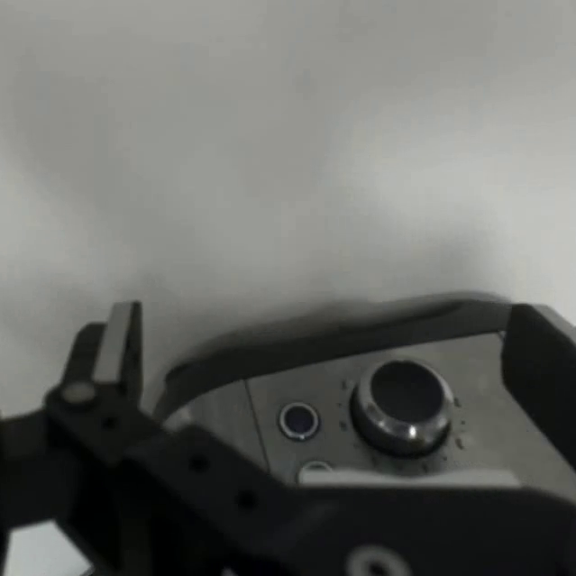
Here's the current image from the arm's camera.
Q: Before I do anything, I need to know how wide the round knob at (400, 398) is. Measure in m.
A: 0.021 metres
